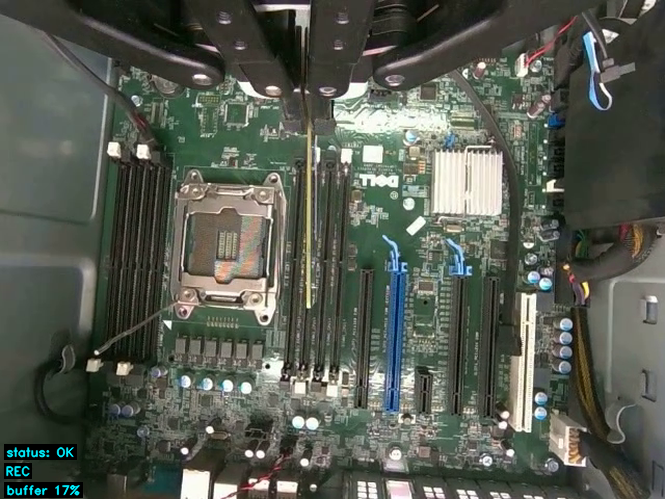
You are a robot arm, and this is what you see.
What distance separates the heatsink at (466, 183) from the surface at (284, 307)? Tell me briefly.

About 14.6 centimeters, straight-line.

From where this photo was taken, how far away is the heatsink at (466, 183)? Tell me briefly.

Roughly 27.0 centimeters from the viewpoint.

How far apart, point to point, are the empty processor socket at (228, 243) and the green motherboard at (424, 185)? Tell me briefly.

13.9 centimeters or so.

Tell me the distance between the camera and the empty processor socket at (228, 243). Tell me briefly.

Looks like 27.9 centimeters.

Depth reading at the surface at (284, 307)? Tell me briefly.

Roughly 27.7 centimeters from the viewpoint.

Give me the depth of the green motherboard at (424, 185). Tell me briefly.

Depth: 27.8 centimeters.

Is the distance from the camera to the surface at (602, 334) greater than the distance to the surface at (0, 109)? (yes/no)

Yes.

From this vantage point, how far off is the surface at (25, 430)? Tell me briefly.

About 23.3 centimeters.

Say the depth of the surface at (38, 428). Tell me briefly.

24.2 centimeters or so.

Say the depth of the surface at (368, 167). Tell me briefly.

About 28.1 centimeters.

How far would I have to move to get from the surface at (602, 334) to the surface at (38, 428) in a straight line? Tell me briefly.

Estimated: 34.5 centimeters.

